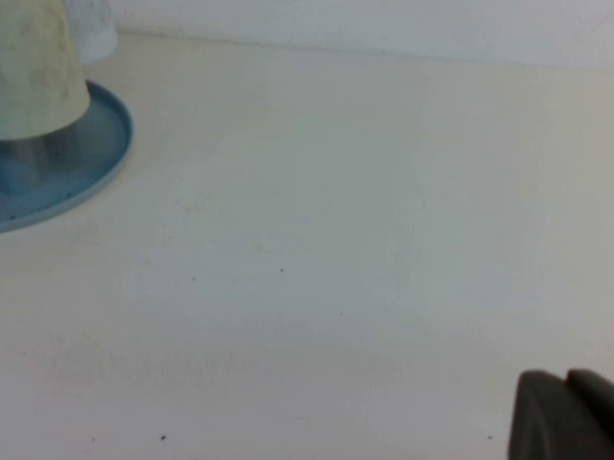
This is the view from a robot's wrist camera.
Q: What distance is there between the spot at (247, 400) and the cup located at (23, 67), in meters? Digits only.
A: 0.19
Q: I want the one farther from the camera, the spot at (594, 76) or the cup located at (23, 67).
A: spot at (594, 76)
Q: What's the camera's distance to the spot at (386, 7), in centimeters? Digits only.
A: 52
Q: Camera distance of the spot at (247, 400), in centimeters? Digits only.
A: 28
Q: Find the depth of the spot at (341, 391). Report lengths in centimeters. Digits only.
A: 29
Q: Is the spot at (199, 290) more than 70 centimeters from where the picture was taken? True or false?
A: false
